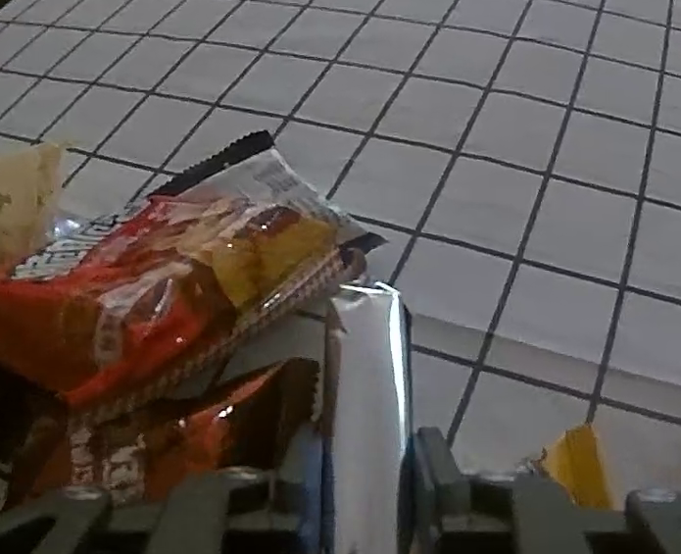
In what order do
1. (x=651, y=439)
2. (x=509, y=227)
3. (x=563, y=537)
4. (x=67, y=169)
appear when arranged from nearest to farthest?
1. (x=563, y=537)
2. (x=651, y=439)
3. (x=509, y=227)
4. (x=67, y=169)

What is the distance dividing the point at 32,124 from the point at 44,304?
7.74 inches

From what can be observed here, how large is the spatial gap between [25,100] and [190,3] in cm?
11.0

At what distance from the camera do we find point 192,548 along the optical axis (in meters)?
0.075

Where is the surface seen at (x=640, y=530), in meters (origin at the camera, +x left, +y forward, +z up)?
(-0.035, 0.078, -0.030)

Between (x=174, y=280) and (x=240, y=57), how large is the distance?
7.99 inches

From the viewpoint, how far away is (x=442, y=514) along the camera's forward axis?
0.095 m

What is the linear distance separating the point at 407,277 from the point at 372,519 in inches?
5.73

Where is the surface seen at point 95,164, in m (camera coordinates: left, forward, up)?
(0.108, 0.306, 0.049)

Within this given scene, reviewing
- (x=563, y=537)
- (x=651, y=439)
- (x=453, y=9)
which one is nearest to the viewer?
(x=563, y=537)

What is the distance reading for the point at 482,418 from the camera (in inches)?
8.30

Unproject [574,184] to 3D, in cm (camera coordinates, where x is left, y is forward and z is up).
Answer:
(-9.0, 26.9, 3.5)

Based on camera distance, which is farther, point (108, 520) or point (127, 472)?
point (127, 472)

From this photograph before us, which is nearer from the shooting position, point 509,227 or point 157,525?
point 157,525

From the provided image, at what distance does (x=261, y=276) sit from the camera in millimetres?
188

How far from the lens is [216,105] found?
324 millimetres

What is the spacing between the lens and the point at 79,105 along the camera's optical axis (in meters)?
0.338

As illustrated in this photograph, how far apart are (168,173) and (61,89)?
105 millimetres

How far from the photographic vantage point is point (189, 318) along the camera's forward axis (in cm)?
17.6

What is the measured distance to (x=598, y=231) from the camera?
0.831 ft

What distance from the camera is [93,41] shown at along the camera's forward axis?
0.377 m

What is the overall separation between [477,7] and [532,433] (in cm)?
24.1

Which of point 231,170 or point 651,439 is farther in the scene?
point 231,170
